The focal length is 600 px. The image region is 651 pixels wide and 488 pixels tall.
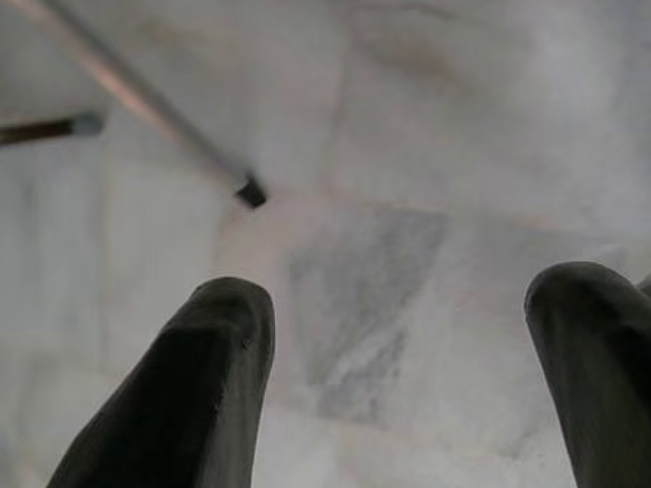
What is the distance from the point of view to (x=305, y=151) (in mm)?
645

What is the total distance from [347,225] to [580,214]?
23.5 centimetres

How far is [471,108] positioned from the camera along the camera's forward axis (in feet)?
1.932

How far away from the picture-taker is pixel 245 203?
0.659 metres

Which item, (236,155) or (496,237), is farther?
(236,155)

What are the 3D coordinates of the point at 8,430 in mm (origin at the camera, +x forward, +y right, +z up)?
(849, -441, -261)

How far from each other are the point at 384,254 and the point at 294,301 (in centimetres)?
11.4

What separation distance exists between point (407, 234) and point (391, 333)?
108mm

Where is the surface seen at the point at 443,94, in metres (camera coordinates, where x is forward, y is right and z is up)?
(0.596, 0.120, 0.150)

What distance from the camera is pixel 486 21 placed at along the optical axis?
579 mm

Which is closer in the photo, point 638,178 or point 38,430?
point 638,178

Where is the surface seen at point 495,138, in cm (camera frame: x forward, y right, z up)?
(58.4, 16.9, 10.5)

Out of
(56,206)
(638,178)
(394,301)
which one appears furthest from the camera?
(56,206)

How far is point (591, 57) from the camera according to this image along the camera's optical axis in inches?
21.71

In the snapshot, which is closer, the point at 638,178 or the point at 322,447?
the point at 638,178

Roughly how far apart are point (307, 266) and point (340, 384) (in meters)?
0.136

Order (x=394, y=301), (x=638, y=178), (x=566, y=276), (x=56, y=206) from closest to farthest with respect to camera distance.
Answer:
(x=566, y=276)
(x=638, y=178)
(x=394, y=301)
(x=56, y=206)

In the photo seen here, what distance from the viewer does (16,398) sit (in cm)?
84.2

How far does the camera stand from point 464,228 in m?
0.600

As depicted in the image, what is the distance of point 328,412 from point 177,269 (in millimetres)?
242

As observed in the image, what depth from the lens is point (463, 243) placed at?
23.68 inches

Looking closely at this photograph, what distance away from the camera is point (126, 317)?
0.755m

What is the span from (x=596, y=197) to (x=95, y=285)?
60.2 cm
